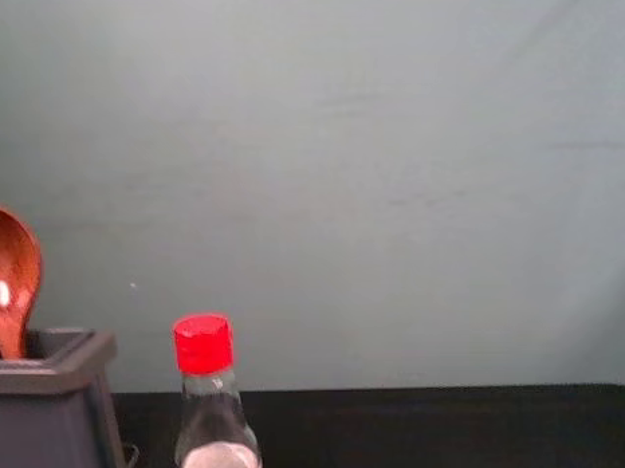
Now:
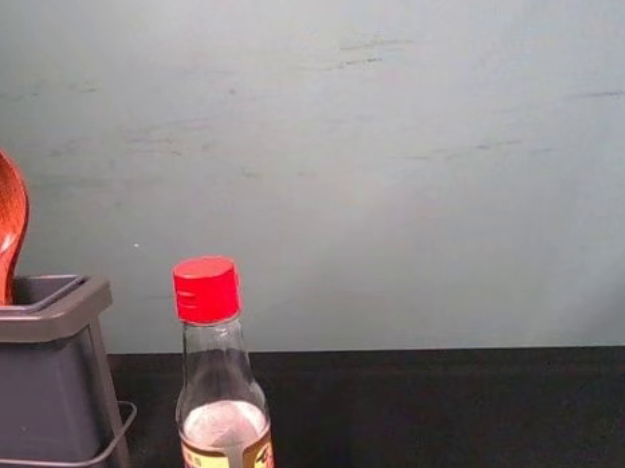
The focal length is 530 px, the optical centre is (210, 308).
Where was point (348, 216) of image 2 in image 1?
[336, 257]
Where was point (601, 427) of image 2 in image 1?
[572, 462]
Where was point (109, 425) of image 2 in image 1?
[114, 467]
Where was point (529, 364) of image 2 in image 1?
[506, 401]
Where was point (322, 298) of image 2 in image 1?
[313, 335]
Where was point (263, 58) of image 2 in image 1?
[253, 110]
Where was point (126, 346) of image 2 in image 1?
[123, 382]
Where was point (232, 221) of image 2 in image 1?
[226, 262]
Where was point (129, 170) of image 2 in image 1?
[126, 214]
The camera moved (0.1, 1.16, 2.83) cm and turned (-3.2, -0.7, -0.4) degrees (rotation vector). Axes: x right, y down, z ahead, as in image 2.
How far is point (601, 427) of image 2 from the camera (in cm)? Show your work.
Same point in image 1: (572, 462)
Lens distortion: small
With the camera's turn undone = (572, 462) rotated by (3.2, 0.7, 0.4) degrees = (575, 434)
Shift in x = 575 - 601 = -26 px
Pixels from centre = 575 - 210 = 365 px
Depth = (focal length · move right - pixels from centre · move ahead) / shift = (530 · 0.1 - 365 · 2.83) / (-26) = (53 - 1032.95) / (-26) = -979.95 / (-26) = 37.7 cm
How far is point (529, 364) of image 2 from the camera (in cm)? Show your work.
Same point in image 1: (506, 401)
Lens distortion: small
With the camera's turn undone = (506, 401) rotated by (3.2, 0.7, 0.4) degrees = (511, 373)
Shift in x = 511 - 529 = -18 px
Pixels from centre = 511 - 210 = 301 px
Depth = (focal length · move right - pixels from centre · move ahead) / shift = (530 · 0.1 - 301 · 2.83) / (-18) = (53 - 851.83) / (-18) = -798.83 / (-18) = 44.4 cm
